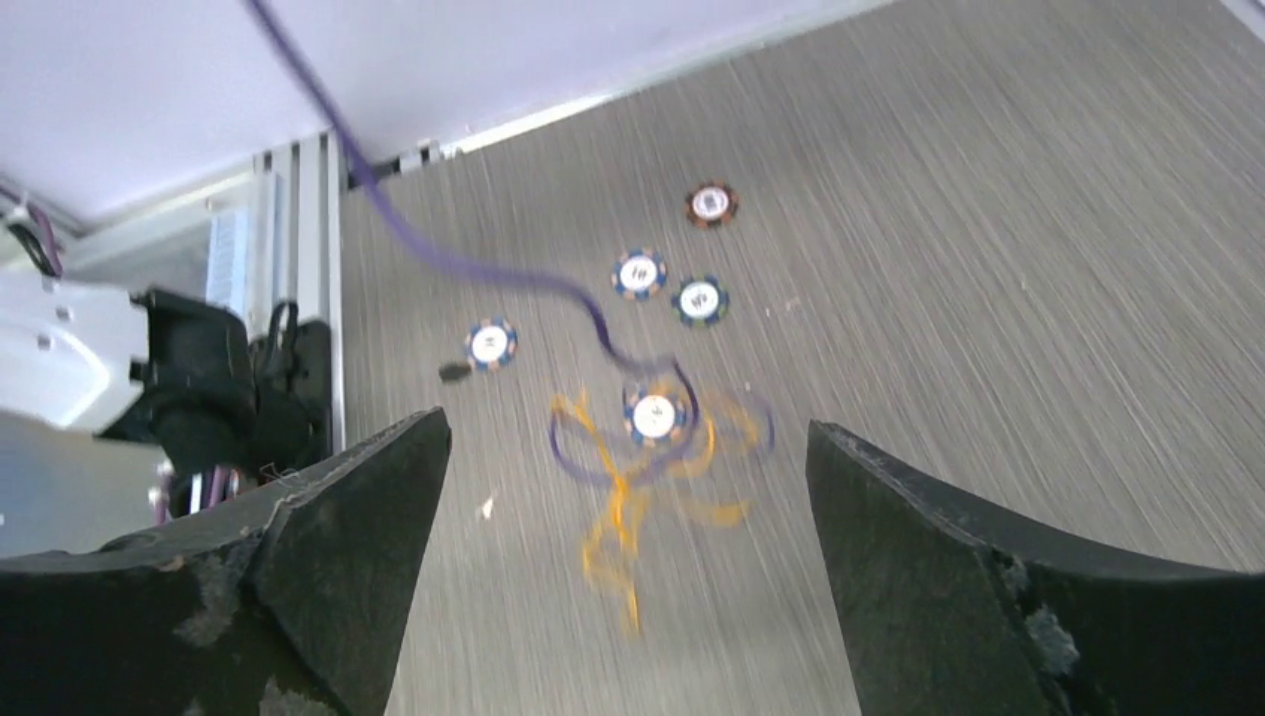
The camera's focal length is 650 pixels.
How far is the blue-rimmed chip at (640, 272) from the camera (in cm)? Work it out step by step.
Real size ≈ 4.1 cm
Opposite edges: (620, 293), (659, 254)
Size in the image = √((659 − 620)² + (293 − 254)²) = 55 px
Distance from the camera = focal length × real size / size in the image = 650 × 4.1 / 55 = 48.5 cm
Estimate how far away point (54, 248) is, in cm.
61.1
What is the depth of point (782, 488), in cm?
38.9
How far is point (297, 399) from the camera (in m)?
0.467
